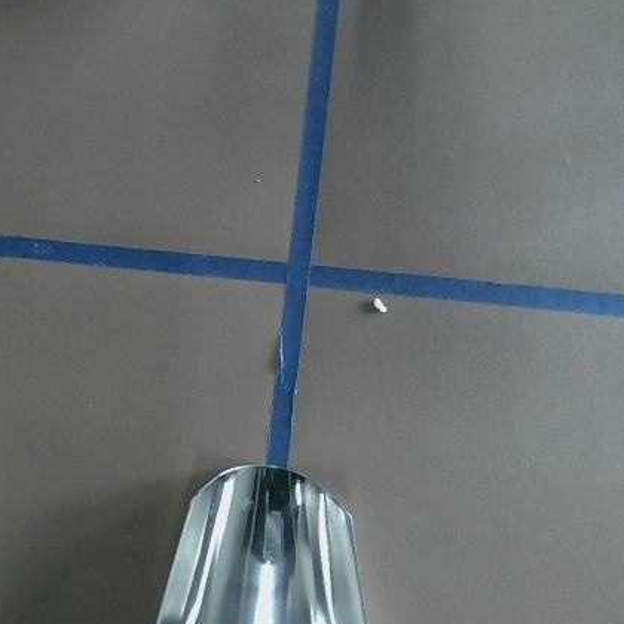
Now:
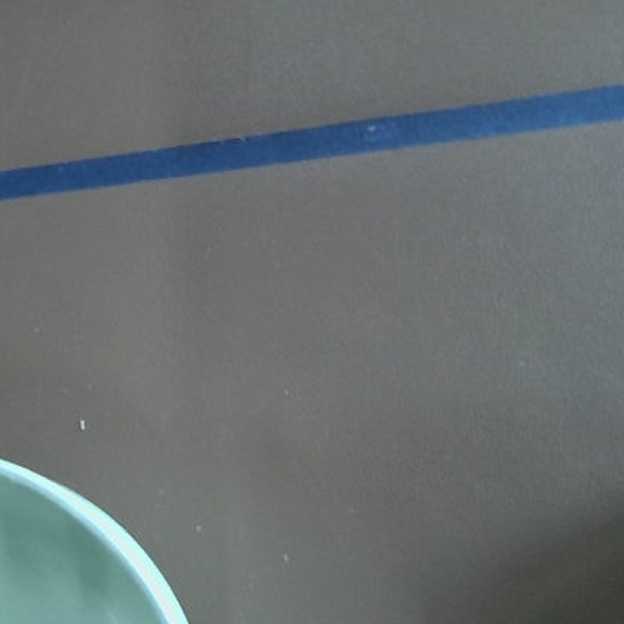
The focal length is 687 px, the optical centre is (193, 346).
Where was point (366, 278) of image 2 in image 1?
[16, 338]
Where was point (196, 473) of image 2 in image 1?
out of view
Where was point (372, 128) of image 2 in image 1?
[37, 245]
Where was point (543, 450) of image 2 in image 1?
[91, 455]
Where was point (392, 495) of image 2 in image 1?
[7, 468]
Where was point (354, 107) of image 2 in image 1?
[29, 228]
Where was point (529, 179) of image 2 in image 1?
[118, 297]
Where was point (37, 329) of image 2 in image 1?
out of view
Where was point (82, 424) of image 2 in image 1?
out of view
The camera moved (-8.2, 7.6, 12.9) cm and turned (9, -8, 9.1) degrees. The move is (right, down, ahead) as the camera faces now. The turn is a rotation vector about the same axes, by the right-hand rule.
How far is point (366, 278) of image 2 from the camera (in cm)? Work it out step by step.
In image 1: (16, 338)
Lens distortion: small
Corrected for the turn = (16, 338) rotated by (-9, 8, -9.1) degrees = (123, 466)
Disparity in x = 123 - 366 = -243 px
Pixels from centre = 123 - 193 = -70 px
Depth = (focal length × move right - pixels from centre × move ahead) / disparity = (687 × (-8.2) - (-70) × 12.9) / (-243) = (-5633.4 - (-903)) / (-243) = -4730.4 / (-243) = 19.5 cm
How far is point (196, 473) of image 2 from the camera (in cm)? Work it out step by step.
In image 1: out of view, so can't triangulate
Depth ≈ 19.9 cm
